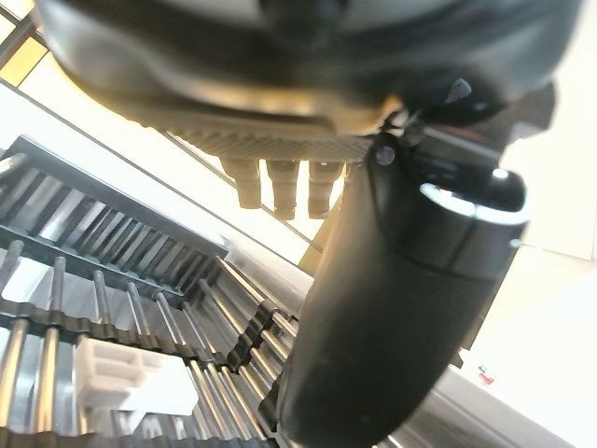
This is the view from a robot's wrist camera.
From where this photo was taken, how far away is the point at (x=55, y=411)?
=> ~12.1 centimetres
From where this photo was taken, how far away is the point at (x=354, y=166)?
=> ~7.9 centimetres
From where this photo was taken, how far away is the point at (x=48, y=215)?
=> ~23.6 centimetres
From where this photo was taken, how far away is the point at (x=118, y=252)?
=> ~27.3 centimetres
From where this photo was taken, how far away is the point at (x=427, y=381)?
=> ~6.4 centimetres
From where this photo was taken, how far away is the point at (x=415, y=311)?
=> ~5.4 centimetres
